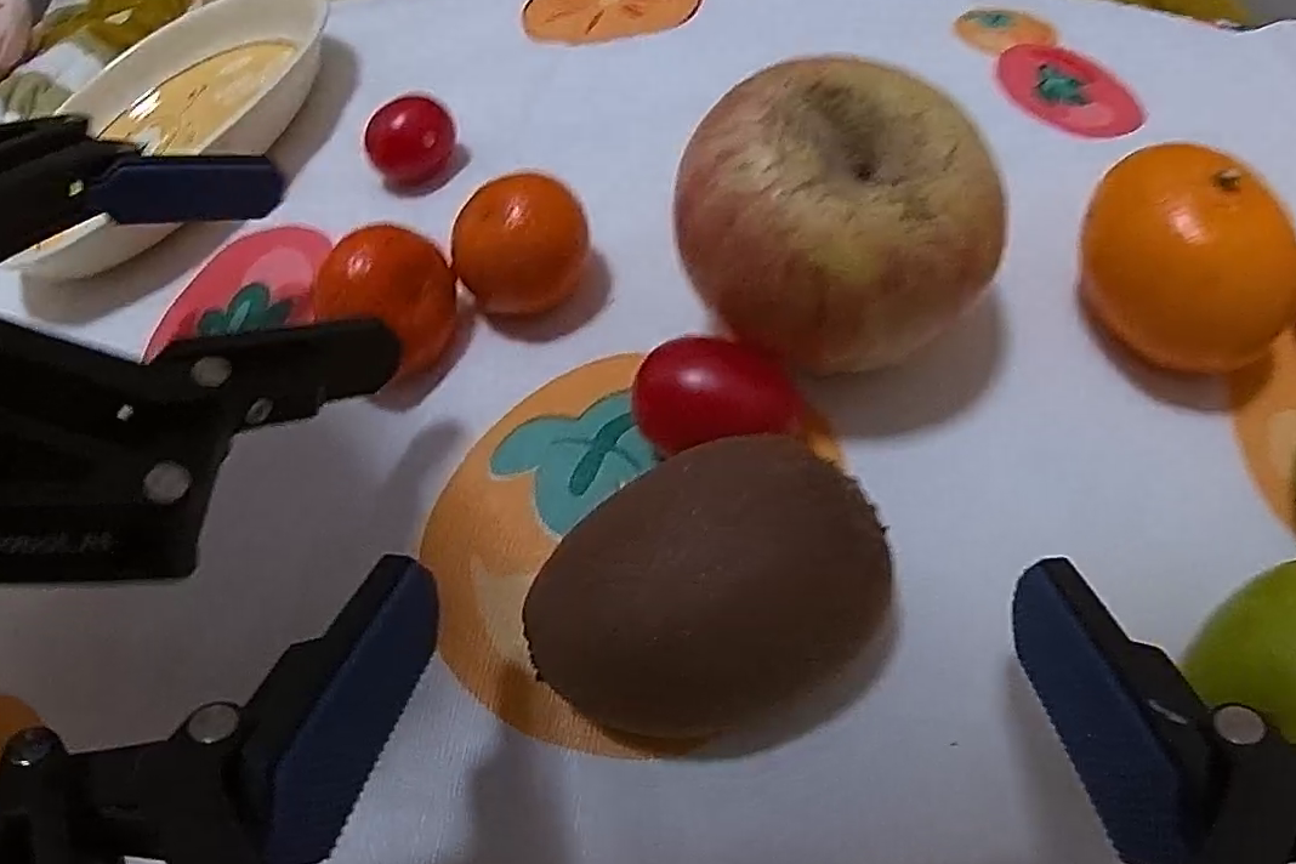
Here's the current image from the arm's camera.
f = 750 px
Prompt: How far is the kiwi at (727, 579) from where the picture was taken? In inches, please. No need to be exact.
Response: about 4 inches

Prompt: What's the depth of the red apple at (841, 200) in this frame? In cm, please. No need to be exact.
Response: about 13 centimeters

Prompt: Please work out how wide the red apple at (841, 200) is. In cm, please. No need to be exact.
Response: about 6 centimeters

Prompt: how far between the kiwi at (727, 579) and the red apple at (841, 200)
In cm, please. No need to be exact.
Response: about 7 centimeters

